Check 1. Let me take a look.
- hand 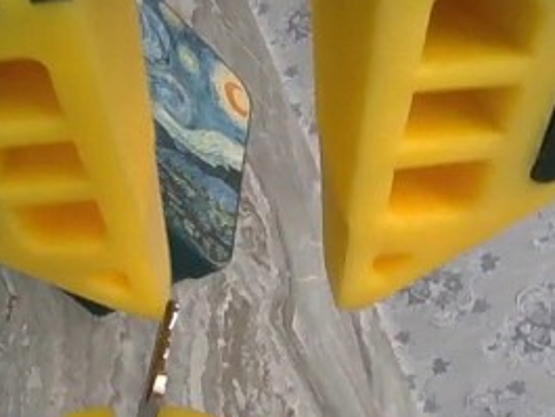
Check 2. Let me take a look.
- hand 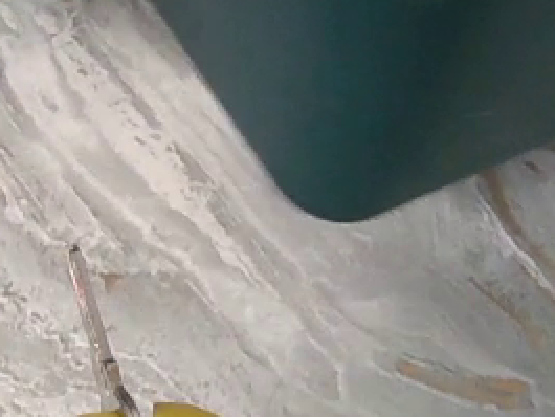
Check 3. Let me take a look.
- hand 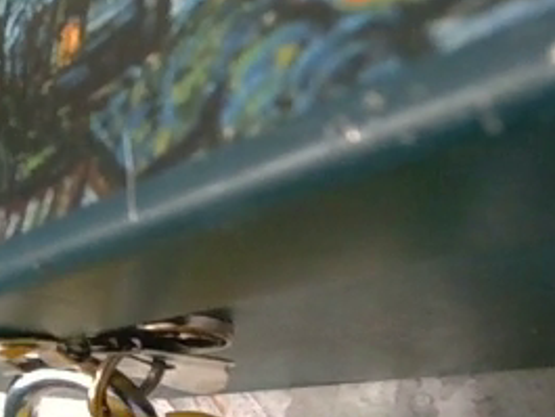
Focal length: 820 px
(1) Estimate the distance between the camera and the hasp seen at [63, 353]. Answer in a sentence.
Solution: The camera is separated from the hasp seen at [63, 353] by 86 millimetres.
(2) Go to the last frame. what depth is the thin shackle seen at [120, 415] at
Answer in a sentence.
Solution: In camera coordinates, the thin shackle seen at [120, 415] has a depth of 89 millimetres.
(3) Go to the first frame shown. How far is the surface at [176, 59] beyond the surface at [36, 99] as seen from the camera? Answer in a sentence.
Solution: The extra depth of the surface at [176, 59] over the surface at [36, 99] is 306 millimetres.
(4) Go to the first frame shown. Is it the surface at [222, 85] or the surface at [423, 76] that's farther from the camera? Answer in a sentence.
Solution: Ranking the surface at [222, 85] and the surface at [423, 76] by depth, the farther comes out as the surface at [222, 85].
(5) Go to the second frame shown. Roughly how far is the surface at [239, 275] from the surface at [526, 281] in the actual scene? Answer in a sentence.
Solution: The direct distance between the surface at [239, 275] and the surface at [526, 281] works out to 57 millimetres.
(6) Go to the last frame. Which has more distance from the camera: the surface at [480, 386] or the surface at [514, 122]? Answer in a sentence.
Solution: Of the surface at [514, 122] and the surface at [480, 386], the more remote from the camera is the surface at [480, 386].
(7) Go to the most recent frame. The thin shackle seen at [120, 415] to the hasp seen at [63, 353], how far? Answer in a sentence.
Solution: The segment joining the thin shackle seen at [120, 415] and the hasp seen at [63, 353] has a length of 10 millimetres.
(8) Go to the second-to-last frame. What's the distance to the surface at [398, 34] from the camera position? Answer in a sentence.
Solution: The depth of the surface at [398, 34] is 102 millimetres.
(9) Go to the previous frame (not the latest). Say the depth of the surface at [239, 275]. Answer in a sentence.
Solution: Measured from the camera, the surface at [239, 275] is 183 millimetres away.
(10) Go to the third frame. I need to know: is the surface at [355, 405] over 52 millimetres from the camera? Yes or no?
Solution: yes
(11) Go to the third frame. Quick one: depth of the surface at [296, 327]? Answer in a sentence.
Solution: Along the camera's viewing axis, the surface at [296, 327] is 81 millimetres out.
